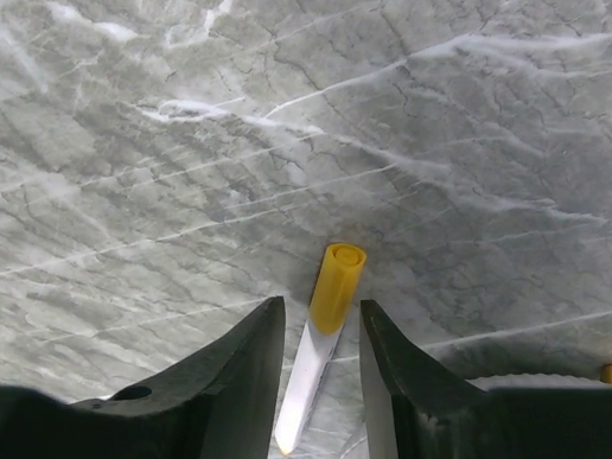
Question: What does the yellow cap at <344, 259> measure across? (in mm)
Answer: Around 12 mm

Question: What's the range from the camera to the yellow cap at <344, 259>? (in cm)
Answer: Around 14.1 cm

